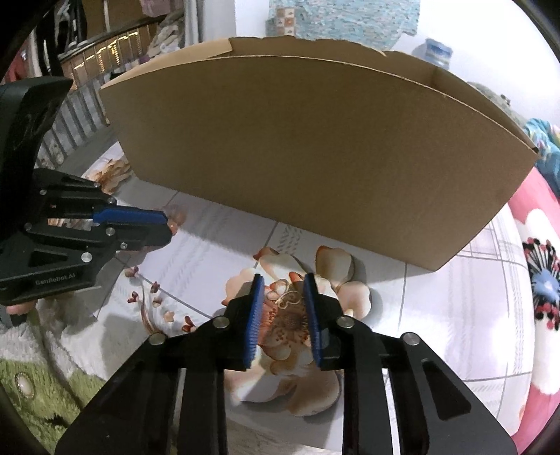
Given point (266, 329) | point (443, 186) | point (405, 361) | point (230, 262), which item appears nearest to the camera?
point (405, 361)

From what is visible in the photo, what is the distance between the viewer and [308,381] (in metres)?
0.091

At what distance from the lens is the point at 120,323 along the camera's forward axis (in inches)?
4.00

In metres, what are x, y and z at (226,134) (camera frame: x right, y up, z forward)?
(-0.031, 0.050, 0.101)

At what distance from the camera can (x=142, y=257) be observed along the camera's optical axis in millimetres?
131

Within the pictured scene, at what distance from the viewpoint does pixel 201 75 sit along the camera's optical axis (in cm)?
7.3

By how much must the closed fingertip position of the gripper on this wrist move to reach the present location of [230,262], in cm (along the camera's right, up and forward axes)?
(-3.7, 1.6, 0.3)

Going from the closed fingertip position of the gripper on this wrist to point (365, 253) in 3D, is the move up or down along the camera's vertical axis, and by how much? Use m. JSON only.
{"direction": "up", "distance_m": 0.021}

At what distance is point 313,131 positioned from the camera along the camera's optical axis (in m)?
0.083

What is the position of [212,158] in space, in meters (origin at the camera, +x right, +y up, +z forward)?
(-0.045, 0.044, 0.121)

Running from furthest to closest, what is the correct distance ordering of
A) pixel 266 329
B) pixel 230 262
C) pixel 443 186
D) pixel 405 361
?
pixel 230 262 → pixel 266 329 → pixel 443 186 → pixel 405 361

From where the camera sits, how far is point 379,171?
0.086m

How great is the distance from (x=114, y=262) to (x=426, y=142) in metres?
0.208

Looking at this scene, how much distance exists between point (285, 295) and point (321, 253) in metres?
0.037

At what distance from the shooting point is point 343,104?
6.8 cm

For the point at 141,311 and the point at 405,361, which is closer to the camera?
the point at 405,361

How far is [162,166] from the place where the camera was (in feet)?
0.485

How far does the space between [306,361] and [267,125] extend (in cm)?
11.8

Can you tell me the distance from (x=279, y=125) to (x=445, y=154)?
0.071 metres

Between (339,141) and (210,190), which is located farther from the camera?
(210,190)

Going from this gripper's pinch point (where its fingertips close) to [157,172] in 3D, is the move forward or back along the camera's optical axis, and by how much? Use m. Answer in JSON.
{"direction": "forward", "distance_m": 0.029}

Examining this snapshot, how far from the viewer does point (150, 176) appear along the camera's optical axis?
0.169m

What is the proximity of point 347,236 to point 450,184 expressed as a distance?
0.074 m

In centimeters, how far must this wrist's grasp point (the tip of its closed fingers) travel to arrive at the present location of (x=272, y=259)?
2.2

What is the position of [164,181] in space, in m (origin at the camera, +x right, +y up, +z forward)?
(-0.109, 0.043, 0.166)

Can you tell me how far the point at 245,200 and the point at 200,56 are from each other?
21.4 cm

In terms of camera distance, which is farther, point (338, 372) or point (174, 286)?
point (174, 286)
